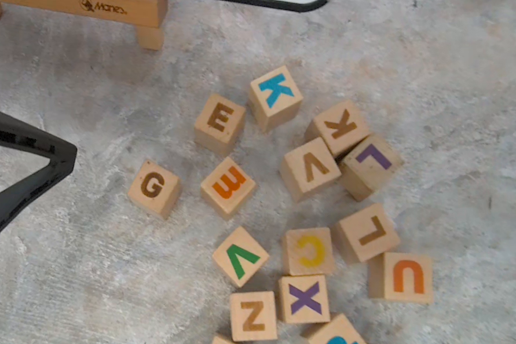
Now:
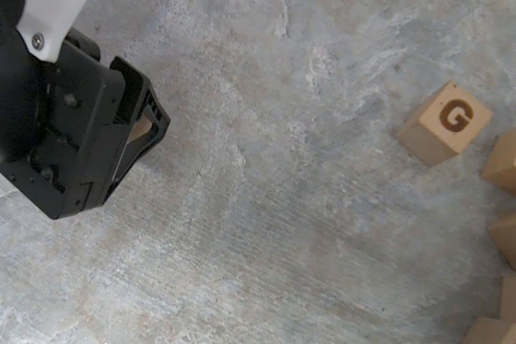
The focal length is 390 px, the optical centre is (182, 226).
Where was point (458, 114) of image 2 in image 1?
[154, 183]
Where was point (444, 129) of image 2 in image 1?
[145, 197]
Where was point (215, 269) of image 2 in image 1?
[13, 342]
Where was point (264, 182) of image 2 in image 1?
[42, 262]
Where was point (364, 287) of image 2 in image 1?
[128, 329]
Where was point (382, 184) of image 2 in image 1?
[131, 242]
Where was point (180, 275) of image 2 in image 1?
out of view
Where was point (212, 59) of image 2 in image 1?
out of view
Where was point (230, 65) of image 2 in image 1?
[5, 174]
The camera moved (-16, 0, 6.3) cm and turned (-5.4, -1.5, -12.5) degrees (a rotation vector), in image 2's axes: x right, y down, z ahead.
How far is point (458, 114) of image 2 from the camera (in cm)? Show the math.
In image 1: (154, 183)
Lens distortion: small, but non-square pixels can throw off triangulation
Depth ≈ 22.0 cm
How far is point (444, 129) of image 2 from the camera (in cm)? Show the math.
In image 1: (145, 197)
Lens distortion: small, but non-square pixels can throw off triangulation
Depth ≈ 22.0 cm
